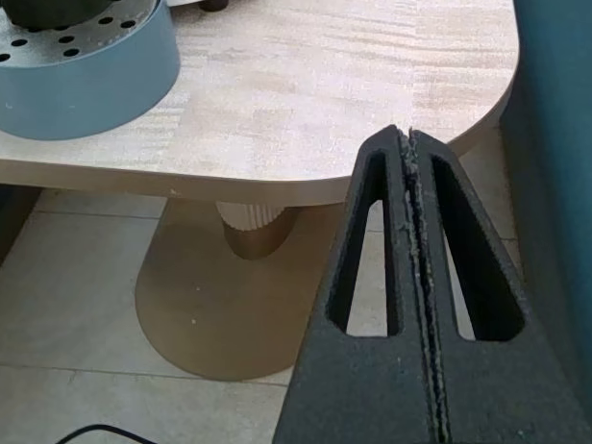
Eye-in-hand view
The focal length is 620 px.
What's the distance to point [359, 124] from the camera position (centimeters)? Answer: ~34.5 cm
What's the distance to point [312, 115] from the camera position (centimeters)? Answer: ~35.2 cm
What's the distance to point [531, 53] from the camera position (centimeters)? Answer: ~88.7 cm
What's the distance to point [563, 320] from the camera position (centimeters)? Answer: ~67.4 cm
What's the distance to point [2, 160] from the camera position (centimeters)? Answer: ~34.2 cm
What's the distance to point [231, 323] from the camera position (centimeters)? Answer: ~108.0 cm
